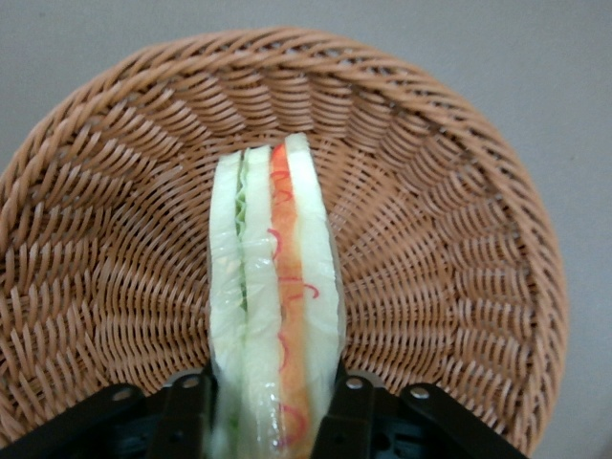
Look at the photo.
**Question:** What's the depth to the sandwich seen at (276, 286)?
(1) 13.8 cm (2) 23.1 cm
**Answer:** (1) 13.8 cm

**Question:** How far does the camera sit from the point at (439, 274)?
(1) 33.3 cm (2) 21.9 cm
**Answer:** (2) 21.9 cm

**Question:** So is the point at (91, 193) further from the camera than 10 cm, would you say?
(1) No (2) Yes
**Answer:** (2) Yes

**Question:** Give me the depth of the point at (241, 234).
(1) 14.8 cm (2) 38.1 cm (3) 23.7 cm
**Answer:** (1) 14.8 cm

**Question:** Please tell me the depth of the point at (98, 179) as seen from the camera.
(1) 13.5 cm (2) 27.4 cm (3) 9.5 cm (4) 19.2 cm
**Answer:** (4) 19.2 cm

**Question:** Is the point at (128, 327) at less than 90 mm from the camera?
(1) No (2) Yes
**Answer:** (1) No

